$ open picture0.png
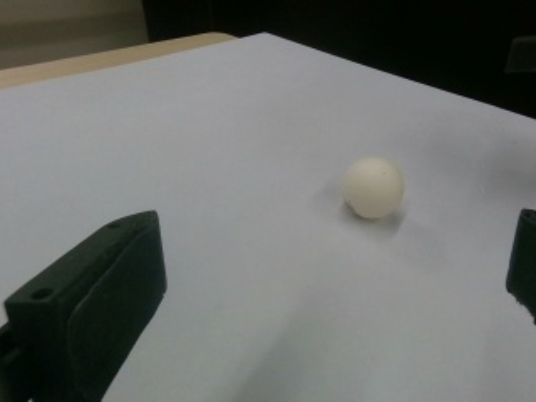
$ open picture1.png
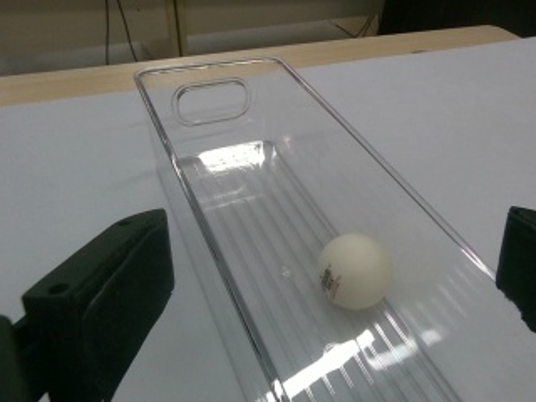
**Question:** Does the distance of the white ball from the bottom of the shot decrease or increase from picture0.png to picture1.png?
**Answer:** decrease

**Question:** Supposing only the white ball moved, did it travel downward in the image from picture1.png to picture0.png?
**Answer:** no

